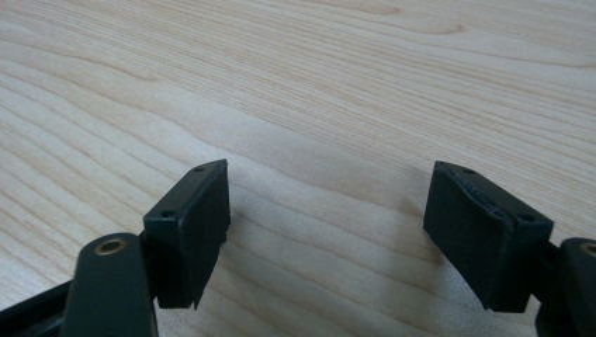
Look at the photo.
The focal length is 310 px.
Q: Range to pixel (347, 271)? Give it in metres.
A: 0.098 metres
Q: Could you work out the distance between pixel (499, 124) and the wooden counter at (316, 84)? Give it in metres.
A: 0.078 metres
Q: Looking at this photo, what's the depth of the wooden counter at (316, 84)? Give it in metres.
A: 0.136 metres
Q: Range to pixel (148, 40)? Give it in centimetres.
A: 15.1 centimetres
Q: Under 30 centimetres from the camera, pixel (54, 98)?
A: yes
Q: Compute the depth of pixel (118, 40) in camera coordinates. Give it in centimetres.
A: 15.2 centimetres
